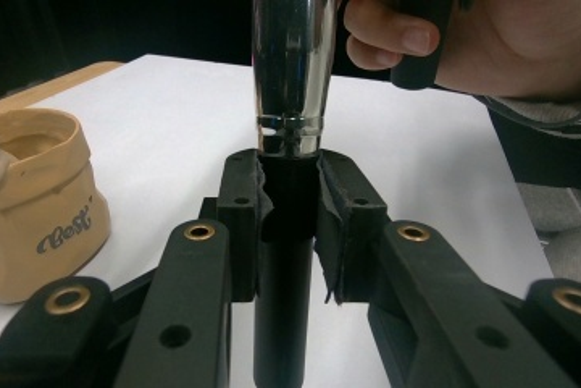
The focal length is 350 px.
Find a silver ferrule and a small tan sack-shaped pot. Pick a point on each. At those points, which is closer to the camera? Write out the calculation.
Silver ferrule: at (292, 44), depth ~ 7.8 cm
Small tan sack-shaped pot: at (20, 214), depth ~ 16.3 cm
Compare the depths: 7.8 < 16.3
Closer: silver ferrule
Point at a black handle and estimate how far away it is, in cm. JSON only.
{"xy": [412, 75], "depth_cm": 20.4}
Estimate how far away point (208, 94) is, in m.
0.453
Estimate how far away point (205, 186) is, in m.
0.281
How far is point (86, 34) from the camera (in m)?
1.193
